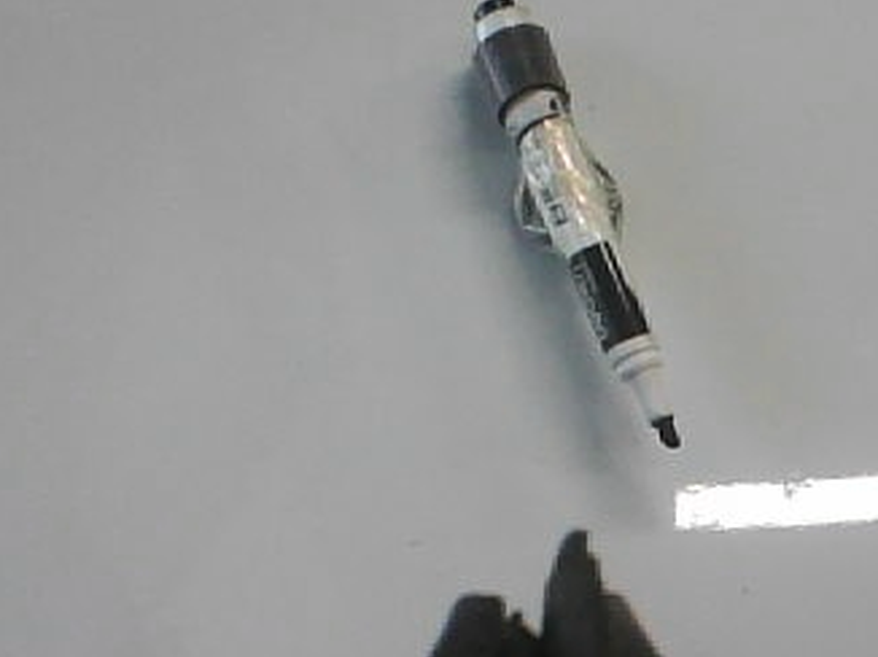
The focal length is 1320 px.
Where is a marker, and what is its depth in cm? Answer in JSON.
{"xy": [564, 197], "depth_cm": 36.2}
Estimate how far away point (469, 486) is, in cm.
37.4
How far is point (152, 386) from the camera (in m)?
0.381
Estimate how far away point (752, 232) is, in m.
0.385
